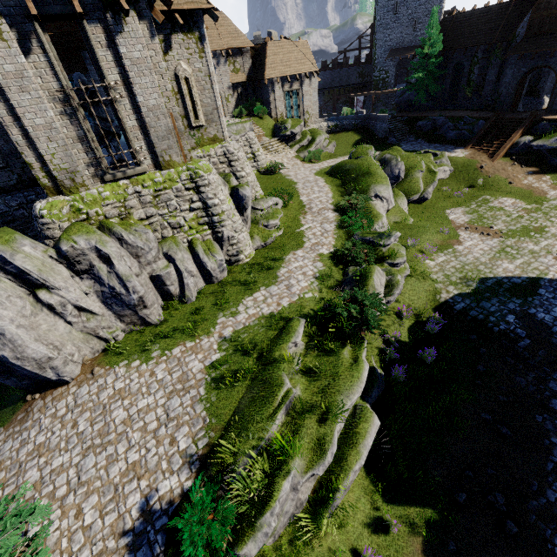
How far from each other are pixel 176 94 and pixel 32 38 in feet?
19.8

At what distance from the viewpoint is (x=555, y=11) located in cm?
2312

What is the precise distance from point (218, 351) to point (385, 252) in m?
9.78

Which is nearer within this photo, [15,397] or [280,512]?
[280,512]

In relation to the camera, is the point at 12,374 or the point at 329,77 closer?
the point at 12,374

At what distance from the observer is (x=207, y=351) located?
10.5 m

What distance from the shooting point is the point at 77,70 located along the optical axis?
99.3 ft

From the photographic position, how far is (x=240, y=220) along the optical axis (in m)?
14.5

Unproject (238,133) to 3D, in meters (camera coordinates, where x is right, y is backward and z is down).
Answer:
(-3.31, -22.78, -11.85)

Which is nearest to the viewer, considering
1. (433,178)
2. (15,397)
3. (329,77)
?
(15,397)

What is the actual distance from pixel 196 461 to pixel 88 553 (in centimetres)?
312

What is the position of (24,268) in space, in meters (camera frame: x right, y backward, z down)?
(-8.87, -9.73, -0.35)

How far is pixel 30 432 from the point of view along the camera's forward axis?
9719 millimetres

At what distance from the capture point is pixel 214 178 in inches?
520

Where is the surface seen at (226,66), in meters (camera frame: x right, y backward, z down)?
(-5.58, -30.03, -22.85)

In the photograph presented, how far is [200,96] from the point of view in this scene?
48.0 ft

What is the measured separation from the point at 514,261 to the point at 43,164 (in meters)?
22.8

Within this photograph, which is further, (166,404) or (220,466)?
(166,404)

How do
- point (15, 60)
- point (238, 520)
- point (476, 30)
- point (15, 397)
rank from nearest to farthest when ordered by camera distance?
point (238, 520), point (15, 60), point (15, 397), point (476, 30)

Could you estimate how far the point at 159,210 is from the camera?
41.5ft

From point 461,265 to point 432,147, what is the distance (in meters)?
19.1

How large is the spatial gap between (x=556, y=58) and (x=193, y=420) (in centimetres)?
3879

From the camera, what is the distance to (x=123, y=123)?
10.8 metres
